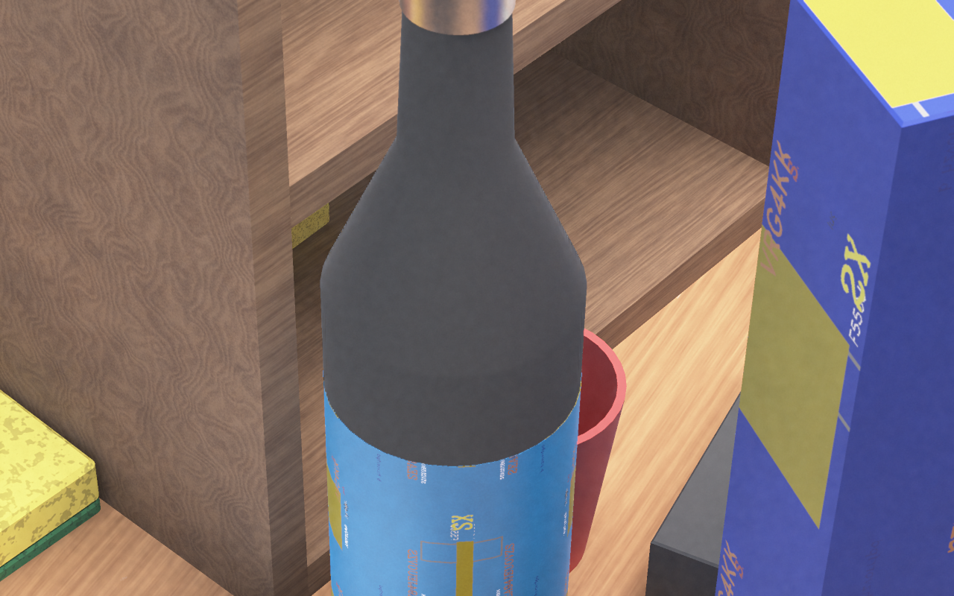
(1) How far is the spot at pixel <305, 394> located from the spot at pixel <203, 258>? I need it in cm.
Solution: Around 16 centimeters.
(2) How long would a straight line from the spot at pixel <373, 529> to the spot at pixel <577, 490> be? I need it in cm.
Solution: It's about 12 centimeters.
(3) Find the distance between the spot at pixel <710, 214> and the camera. I need it in cm.
Solution: 98 centimeters, roughly.
(4) Between the spot at pixel <738, 187> and the spot at pixel <710, 214>, what's the distance? I need it in cm.
Solution: It's about 2 centimeters.
(5) How far is the spot at pixel <305, 394> from where the picture was taken? I need it in cm.
Solution: 90 centimeters, roughly.
(6) ok so the spot at pixel <577, 490> and the spot at pixel <738, 187>, which one is further away from the camera in this shot
Solution: Farther: the spot at pixel <738, 187>
(7) Does the spot at pixel <203, 258> sit beyond the 100 centimeters mark from the camera? (yes/no)
Solution: No
(8) Depth to the spot at pixel <530, 472>, please. I need it in cm.
Solution: Roughly 70 centimeters.
